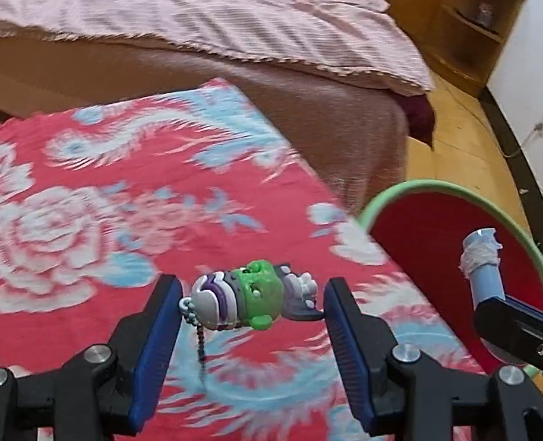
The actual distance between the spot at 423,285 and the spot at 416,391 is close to 46.1 cm.
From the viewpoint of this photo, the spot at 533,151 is 136.8 cm away.
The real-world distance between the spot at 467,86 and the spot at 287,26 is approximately 194.8 cm.
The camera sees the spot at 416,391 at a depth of 6.9 cm.
